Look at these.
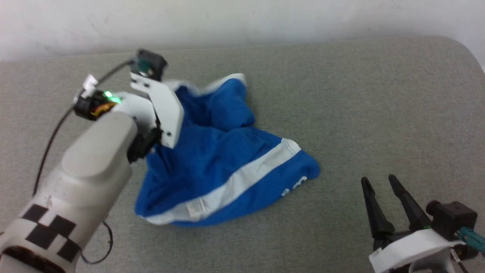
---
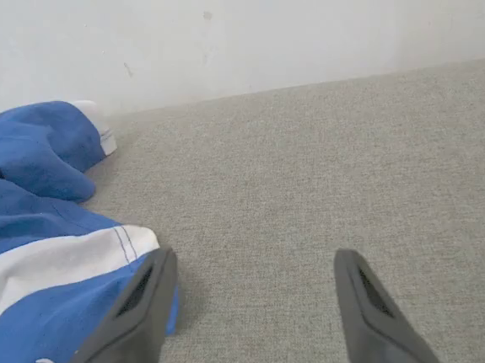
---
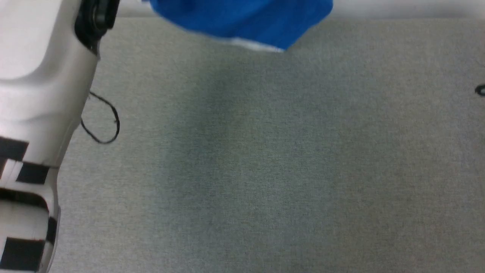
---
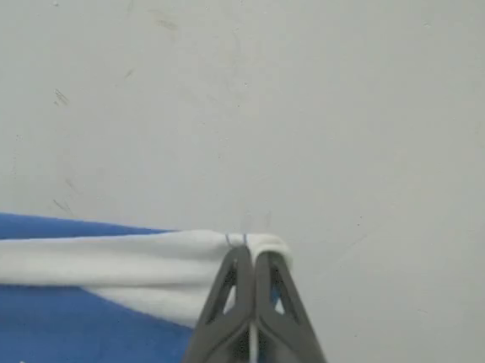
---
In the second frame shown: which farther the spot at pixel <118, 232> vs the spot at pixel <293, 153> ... spot at pixel <293, 153>
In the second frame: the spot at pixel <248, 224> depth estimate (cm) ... 25.4
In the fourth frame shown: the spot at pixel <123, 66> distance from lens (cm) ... 36.5
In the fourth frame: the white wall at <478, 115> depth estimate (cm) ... 26.1
